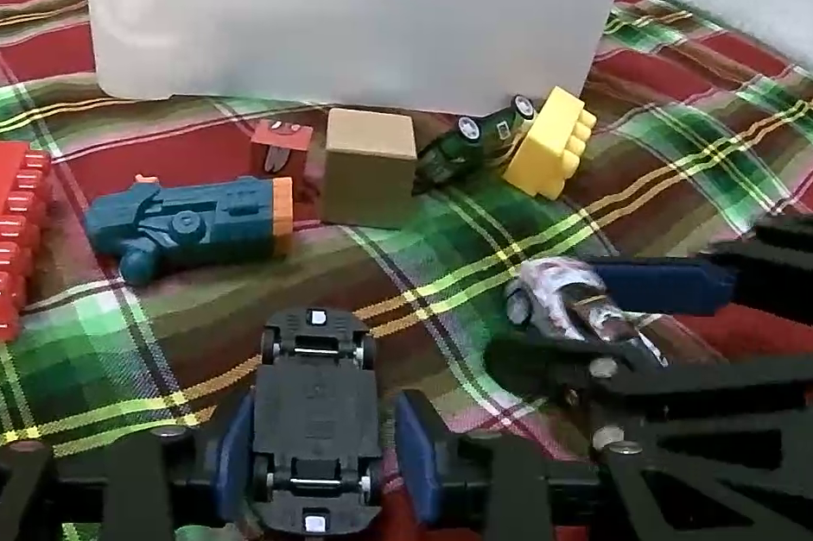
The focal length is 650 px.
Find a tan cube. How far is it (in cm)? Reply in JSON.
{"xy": [369, 163], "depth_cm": 20.1}
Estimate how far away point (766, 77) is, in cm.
40.7
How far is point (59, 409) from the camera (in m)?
0.150
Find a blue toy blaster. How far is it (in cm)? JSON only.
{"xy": [193, 224], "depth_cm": 18.1}
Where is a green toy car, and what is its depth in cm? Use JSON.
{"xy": [470, 147], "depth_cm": 21.8}
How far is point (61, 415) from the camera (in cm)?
14.8
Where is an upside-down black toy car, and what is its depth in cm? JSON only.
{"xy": [318, 413], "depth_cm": 14.5}
